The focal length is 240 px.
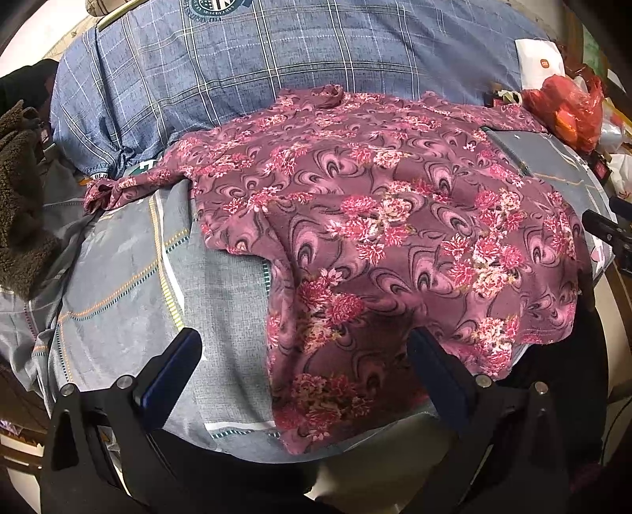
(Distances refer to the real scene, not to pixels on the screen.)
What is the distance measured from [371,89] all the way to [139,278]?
21.12 inches

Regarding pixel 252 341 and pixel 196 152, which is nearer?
pixel 252 341

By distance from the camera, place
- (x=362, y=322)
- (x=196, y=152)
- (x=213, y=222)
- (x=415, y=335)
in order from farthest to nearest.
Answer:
(x=196, y=152) > (x=213, y=222) > (x=362, y=322) > (x=415, y=335)

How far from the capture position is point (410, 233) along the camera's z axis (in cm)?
16.9

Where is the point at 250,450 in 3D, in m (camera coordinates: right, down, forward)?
(-0.041, 0.125, 0.120)

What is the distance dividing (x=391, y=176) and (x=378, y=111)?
0.713ft

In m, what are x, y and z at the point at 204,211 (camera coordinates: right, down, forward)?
(-0.105, -0.048, 0.214)

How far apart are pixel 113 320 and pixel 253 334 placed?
0.535 ft

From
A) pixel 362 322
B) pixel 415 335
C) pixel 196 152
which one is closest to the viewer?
pixel 415 335

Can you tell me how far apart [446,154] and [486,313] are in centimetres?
19.2

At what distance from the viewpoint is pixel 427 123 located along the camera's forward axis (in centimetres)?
28.7

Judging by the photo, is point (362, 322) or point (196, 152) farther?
point (196, 152)

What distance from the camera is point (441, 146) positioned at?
0.240m

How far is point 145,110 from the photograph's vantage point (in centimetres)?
31.6

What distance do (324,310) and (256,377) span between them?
0.063 m

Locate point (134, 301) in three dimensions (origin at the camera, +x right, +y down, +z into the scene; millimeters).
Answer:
(-173, 39, 186)

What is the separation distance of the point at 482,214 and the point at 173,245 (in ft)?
0.961

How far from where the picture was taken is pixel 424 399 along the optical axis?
0.118m

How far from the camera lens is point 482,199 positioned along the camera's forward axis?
0.184m

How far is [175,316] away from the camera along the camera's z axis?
167 millimetres

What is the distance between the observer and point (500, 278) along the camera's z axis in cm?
14.2

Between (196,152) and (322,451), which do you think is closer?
(322,451)

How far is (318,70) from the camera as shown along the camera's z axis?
375mm
